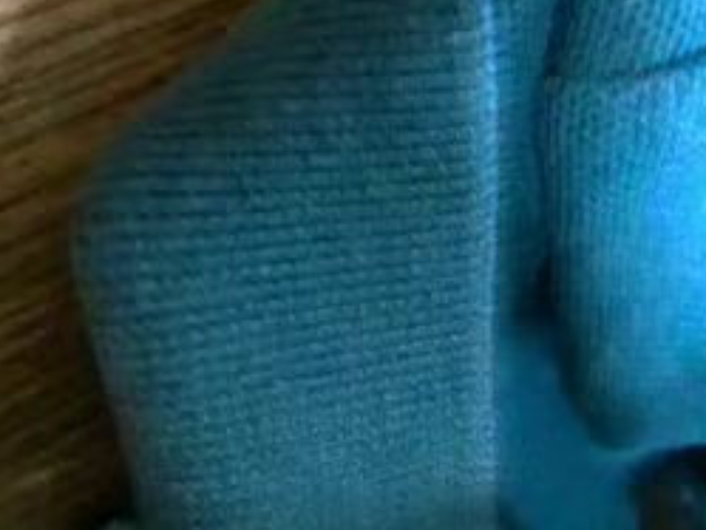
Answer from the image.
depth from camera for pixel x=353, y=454 About 3.1 in
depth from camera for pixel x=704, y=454 About 4.1 in
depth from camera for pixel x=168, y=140 About 2.7 in
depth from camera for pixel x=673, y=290 About 3.4 in
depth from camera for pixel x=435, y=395 About 3.1 in
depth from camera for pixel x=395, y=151 About 2.7 in
